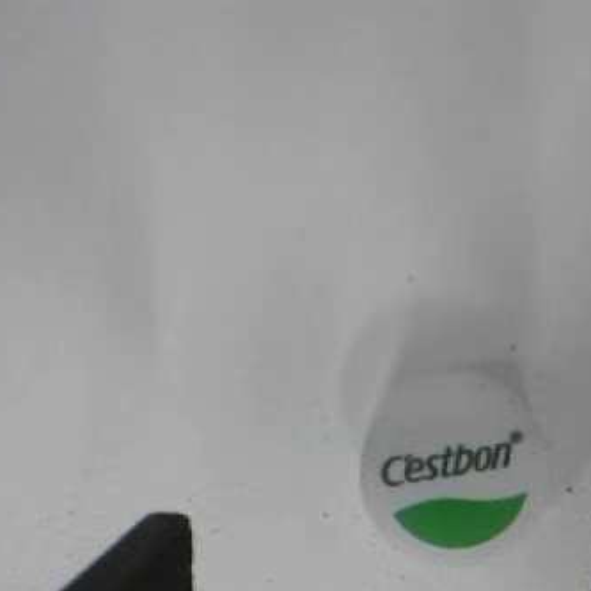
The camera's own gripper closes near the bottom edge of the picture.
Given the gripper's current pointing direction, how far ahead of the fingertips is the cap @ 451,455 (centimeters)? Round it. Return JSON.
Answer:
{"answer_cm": 1}
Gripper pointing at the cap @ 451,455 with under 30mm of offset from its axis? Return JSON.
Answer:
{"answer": true}
